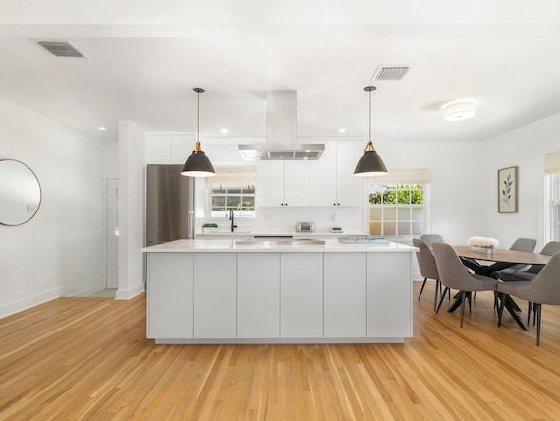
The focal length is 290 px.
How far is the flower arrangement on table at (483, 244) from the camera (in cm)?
339.3
